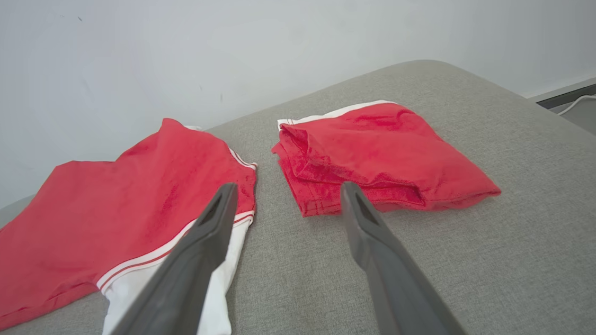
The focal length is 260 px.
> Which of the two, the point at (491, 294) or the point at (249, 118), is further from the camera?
The point at (249, 118), it's more distant.
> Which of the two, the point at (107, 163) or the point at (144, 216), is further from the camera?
The point at (107, 163), it's more distant.
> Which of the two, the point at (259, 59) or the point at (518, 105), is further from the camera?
The point at (259, 59), it's more distant.
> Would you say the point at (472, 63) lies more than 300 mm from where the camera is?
Yes.
